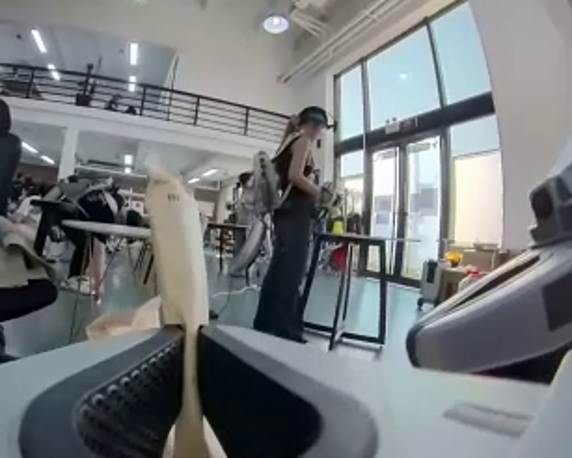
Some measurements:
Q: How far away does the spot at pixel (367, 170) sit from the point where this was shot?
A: 551.1 centimetres.
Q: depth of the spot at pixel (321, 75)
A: 618.0 centimetres.
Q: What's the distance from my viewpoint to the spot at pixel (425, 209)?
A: 452.2 centimetres.
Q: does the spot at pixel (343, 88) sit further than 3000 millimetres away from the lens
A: Yep.
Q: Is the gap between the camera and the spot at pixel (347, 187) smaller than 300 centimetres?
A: Nope.
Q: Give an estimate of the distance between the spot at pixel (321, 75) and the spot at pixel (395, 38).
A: 193.8 centimetres.
